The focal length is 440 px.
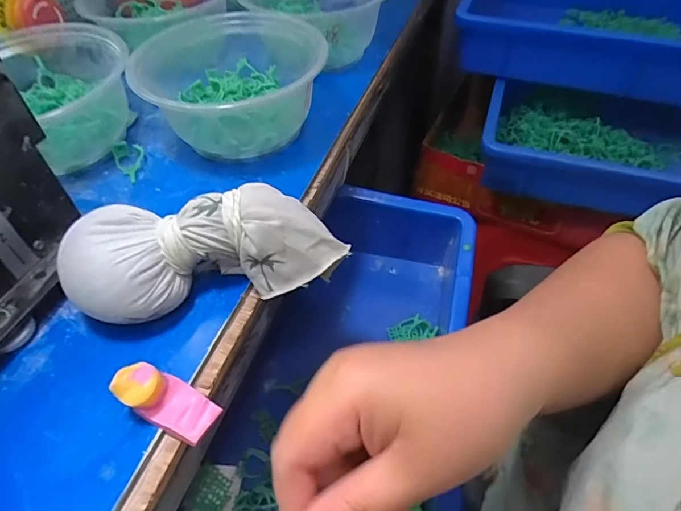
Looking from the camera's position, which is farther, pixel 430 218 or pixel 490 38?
pixel 490 38

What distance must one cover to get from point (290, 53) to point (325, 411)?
0.942 feet

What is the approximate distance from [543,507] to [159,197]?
12.18 inches

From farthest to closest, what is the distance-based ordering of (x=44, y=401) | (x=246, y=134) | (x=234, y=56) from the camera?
(x=234, y=56) → (x=246, y=134) → (x=44, y=401)

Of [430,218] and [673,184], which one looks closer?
[430,218]

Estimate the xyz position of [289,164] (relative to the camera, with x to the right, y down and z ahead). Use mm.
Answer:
(-38, -67, 324)

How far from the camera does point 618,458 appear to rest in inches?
7.24

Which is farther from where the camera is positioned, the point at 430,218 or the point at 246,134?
the point at 430,218

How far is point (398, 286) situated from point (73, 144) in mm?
291

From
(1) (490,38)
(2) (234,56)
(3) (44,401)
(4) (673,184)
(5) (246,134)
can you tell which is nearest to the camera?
(3) (44,401)

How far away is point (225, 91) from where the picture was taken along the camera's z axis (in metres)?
0.320

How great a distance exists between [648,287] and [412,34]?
46.5 centimetres

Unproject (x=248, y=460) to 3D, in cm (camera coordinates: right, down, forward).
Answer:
(-6.6, 14.7, 31.7)

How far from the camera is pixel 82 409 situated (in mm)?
211

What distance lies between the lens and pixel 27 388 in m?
0.218

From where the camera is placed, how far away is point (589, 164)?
479 mm

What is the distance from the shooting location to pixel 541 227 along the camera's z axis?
0.626 meters

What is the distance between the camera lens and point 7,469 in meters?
0.195

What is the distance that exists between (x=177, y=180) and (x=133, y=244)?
10.9 cm

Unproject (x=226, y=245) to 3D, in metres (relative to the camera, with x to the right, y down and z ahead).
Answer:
(-0.060, -0.005, 0.235)

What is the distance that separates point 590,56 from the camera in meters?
0.520

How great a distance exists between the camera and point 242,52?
1.177 feet

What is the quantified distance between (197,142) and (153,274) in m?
0.130
